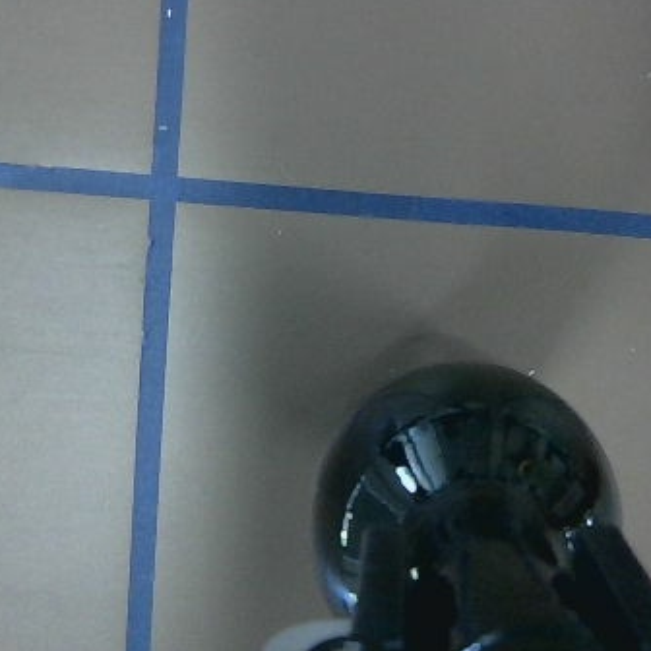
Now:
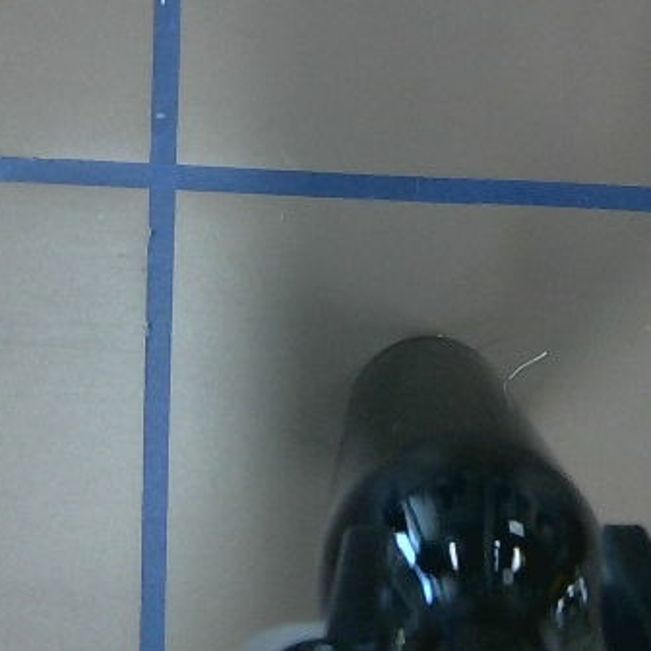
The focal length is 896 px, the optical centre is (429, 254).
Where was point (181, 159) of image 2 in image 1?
[182, 172]
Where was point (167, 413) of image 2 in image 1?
[160, 421]
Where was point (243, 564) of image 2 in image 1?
[230, 571]
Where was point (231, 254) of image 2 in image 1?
[229, 267]
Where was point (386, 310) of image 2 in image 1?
[379, 326]
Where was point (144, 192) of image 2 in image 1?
[144, 203]
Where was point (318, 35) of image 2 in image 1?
[322, 55]
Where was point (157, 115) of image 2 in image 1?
[160, 127]
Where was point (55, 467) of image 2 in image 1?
[46, 472]
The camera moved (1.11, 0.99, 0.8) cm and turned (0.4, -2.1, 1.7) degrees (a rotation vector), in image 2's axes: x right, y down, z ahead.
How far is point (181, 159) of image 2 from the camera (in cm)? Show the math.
Same point in image 1: (182, 172)
Lens distortion: small
With the camera's turn undone = (182, 172) rotated by (-0.4, 2.1, -1.7) degrees = (215, 186)
Parallax in x = 215 - 181 = 34 px
Pixels from centre = 215 - 429 = -214 px
Depth = (focal length · move right - pixels from centre · move ahead) / parallax = (896 · 1.11 - (-214) · 0.8) / 34 = (994.56 - (-171.2)) / 34 = 1165.76 / 34 = 34.3 cm
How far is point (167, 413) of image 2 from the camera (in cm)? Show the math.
Same point in image 1: (160, 421)
Lens distortion: small
With the camera's turn undone = (160, 421) rotated by (-0.4, 2.1, -1.7) degrees = (200, 433)
Parallax in x = 200 - 167 = 33 px
Pixels from centre = 200 - 429 = -229 px
Depth = (focal length · move right - pixels from centre · move ahead) / parallax = (896 · 1.11 - (-229) · 0.8) / 33 = (994.56 - (-183.2)) / 33 = 1177.76 / 33 = 35.7 cm
